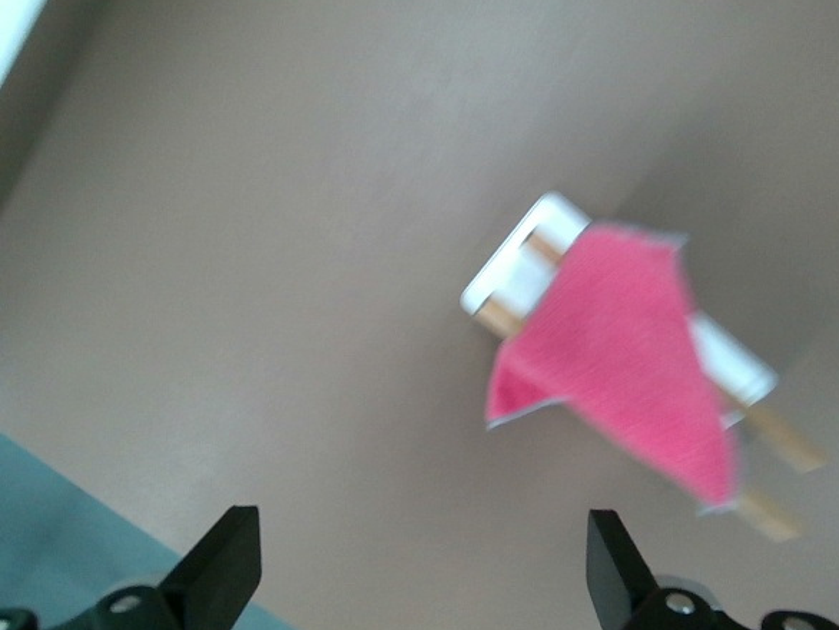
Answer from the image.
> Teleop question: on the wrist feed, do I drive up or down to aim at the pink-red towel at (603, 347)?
Up.
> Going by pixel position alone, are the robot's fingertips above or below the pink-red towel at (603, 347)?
Below.
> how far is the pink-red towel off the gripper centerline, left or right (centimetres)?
Right by 8.5 cm.
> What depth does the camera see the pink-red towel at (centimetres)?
29.6 cm.
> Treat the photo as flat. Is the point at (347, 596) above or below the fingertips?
Below.
